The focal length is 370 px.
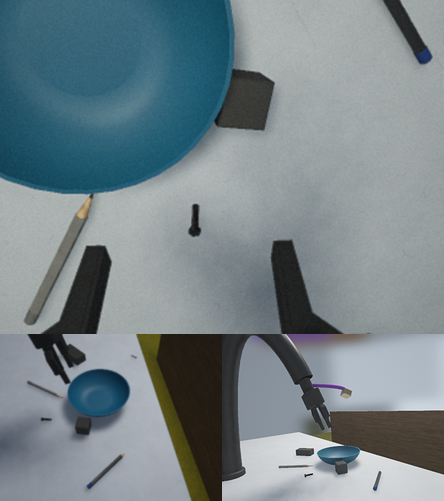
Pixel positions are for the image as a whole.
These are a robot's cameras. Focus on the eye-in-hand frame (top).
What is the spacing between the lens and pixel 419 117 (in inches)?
12.44

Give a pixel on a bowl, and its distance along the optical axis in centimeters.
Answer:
(51, 24), 21.6 centimeters

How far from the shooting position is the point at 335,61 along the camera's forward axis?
274 mm

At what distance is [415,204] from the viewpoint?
0.362m

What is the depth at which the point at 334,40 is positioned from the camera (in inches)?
10.50

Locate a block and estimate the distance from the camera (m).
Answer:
(246, 101), 0.235 m

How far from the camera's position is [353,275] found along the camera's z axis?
1.271ft

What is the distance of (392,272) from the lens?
40.1 cm

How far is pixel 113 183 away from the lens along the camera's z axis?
9.06 inches

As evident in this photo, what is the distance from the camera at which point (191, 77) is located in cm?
23.4

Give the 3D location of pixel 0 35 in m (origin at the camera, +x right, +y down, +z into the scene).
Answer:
(-0.127, -0.075, 0.212)

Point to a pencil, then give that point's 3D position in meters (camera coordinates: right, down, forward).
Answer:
(58,261), at (-0.125, 0.073, 0.283)

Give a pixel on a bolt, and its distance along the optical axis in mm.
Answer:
(194, 226), 301 mm

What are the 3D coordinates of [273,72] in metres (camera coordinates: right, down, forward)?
(0.038, -0.069, 0.266)
